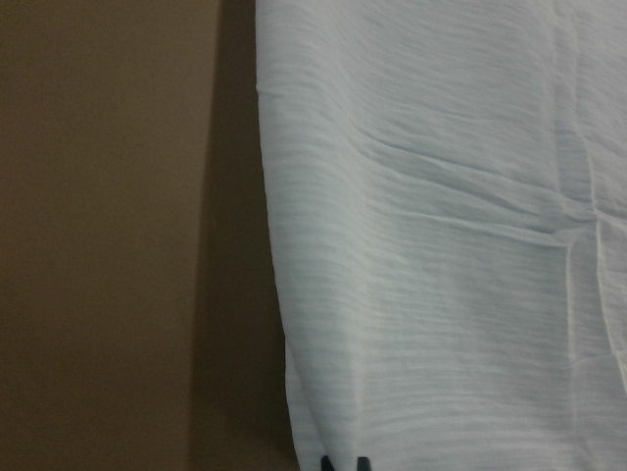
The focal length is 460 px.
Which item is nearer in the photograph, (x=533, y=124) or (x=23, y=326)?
(x=23, y=326)

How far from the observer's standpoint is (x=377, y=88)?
8.68 inches

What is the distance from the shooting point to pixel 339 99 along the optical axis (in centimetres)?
19.8

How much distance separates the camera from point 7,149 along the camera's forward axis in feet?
0.525

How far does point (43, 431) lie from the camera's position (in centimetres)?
15.0

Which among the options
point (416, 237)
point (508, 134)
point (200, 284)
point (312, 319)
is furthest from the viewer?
point (508, 134)

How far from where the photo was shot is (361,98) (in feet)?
0.705

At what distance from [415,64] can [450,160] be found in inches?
2.06

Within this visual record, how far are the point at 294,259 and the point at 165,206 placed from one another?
0.190 ft

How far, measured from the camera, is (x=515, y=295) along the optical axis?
0.756 ft

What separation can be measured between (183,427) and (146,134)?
11.2cm

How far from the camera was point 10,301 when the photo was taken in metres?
0.153

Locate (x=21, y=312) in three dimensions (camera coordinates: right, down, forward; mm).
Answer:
(-99, 25, 154)

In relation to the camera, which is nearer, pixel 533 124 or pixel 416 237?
pixel 416 237

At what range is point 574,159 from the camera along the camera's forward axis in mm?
261

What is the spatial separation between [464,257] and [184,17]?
0.552ft

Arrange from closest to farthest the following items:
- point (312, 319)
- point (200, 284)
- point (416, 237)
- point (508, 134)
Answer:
point (312, 319)
point (200, 284)
point (416, 237)
point (508, 134)

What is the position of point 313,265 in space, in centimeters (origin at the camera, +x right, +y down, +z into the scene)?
(0.0, 0.9, 15.7)

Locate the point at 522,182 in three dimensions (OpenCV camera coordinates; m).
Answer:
(0.111, -0.030, 0.243)

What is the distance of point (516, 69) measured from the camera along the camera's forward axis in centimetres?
25.6

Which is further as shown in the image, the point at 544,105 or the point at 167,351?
the point at 544,105

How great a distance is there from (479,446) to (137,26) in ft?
0.765
